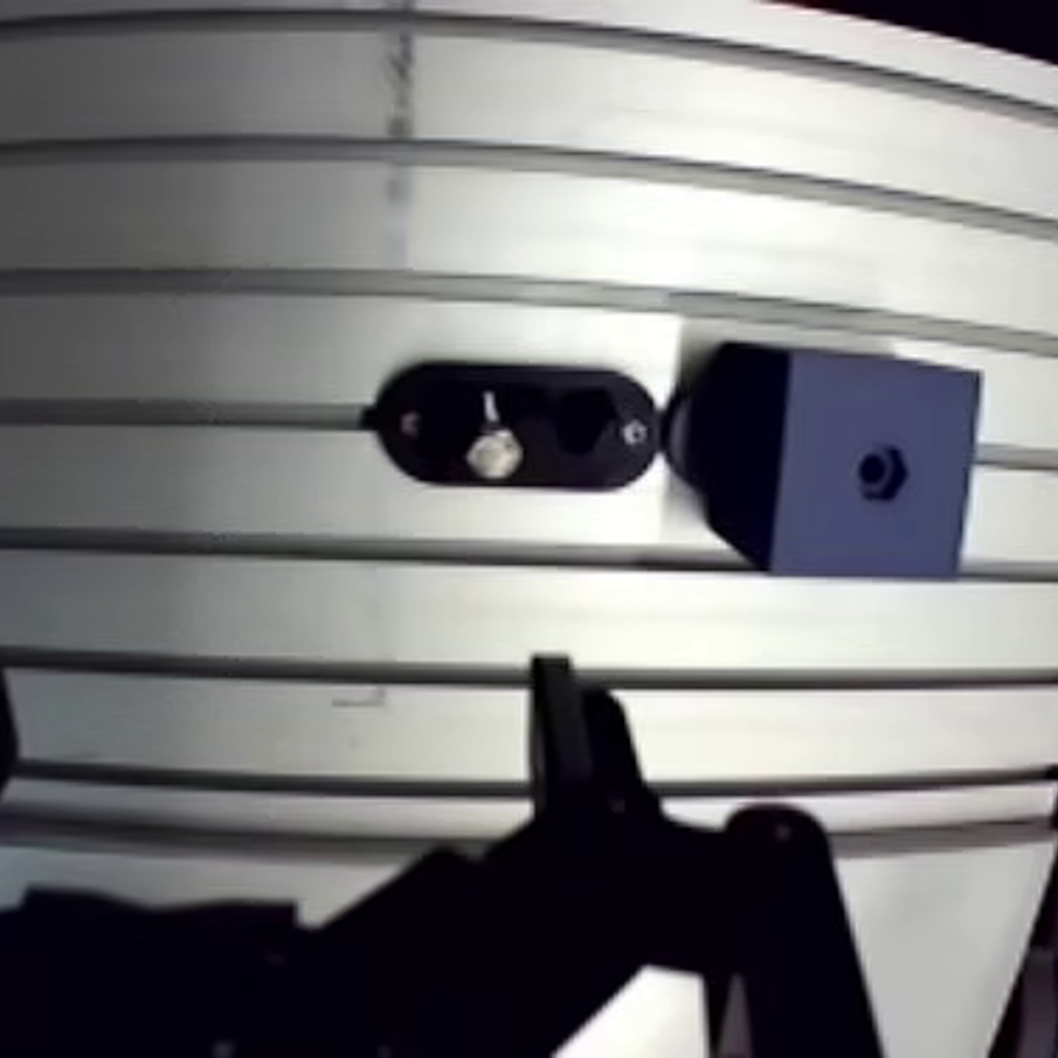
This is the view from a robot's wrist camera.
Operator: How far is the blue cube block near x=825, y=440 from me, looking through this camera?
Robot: 33.8cm.
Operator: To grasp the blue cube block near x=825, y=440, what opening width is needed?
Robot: 7.3cm.
